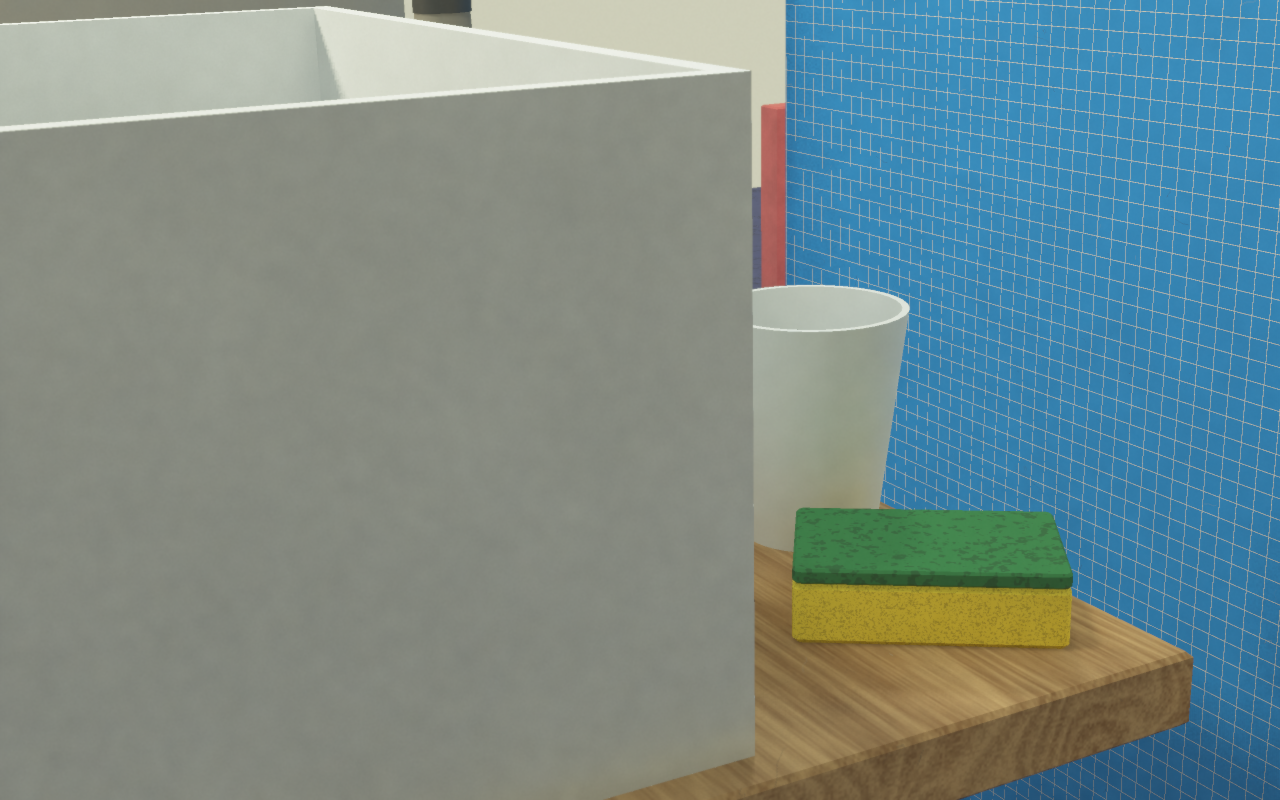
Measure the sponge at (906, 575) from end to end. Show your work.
Actual span ≈ 10.1 cm
Endpoints: (792, 573), (1072, 580)
Span in pixels = √((1072 − 792)² + (580 − 573)²) = 280 px
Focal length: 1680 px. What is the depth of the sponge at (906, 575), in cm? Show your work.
Depth = focal length × actual span ÷ span in pixels = 1680 × 10.1 ÷ 280 = 60.6 cm
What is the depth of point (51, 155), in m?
0.401
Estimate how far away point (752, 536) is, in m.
0.526
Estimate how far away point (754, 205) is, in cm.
572.8
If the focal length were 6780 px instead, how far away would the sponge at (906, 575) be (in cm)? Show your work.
Depth = focal length × actual span ÷ span in pixels = 6780 × 10.1 ÷ 280 = 244.6 cm
